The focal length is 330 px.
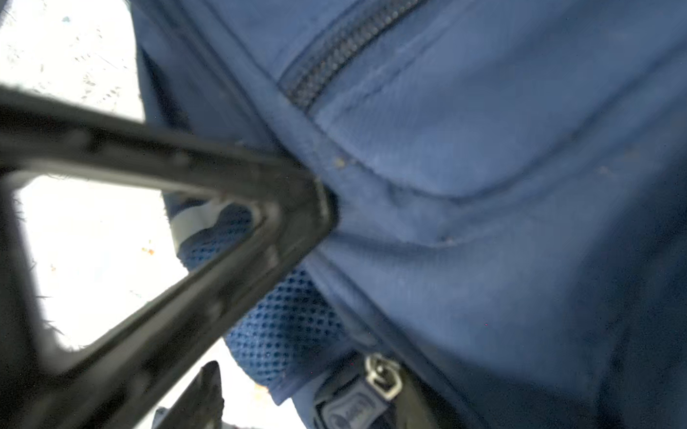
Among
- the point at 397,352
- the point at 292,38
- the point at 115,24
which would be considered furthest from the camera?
the point at 115,24

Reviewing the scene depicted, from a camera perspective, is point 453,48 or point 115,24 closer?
point 453,48

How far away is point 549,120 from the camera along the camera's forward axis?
0.07 meters

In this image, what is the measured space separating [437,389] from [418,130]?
0.206 feet

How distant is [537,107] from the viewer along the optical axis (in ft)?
0.22

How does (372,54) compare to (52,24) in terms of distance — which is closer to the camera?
(372,54)

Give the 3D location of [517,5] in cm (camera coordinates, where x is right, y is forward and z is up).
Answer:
(3.4, 6.6, 3.9)

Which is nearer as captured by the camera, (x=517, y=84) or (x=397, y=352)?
(x=517, y=84)

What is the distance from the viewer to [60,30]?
28.2cm

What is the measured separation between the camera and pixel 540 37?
0.07 metres

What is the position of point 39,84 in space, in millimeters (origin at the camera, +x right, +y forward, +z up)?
(-284, 273, 114)

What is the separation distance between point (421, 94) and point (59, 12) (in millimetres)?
404

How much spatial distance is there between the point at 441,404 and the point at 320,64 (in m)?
0.08

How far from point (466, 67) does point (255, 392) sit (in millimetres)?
172

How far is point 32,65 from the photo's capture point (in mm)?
281

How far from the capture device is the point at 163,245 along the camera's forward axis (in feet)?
0.68

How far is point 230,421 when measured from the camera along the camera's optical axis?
17.4cm

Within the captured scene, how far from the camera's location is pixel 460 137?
0.234 feet

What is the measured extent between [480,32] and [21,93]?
0.08 metres

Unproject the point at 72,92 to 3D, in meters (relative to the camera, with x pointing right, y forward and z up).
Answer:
(-0.236, 0.259, 0.100)

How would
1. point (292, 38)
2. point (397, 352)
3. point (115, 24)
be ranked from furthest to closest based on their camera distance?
point (115, 24) → point (397, 352) → point (292, 38)

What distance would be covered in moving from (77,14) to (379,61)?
36.9cm

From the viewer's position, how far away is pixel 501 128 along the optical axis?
0.07 meters
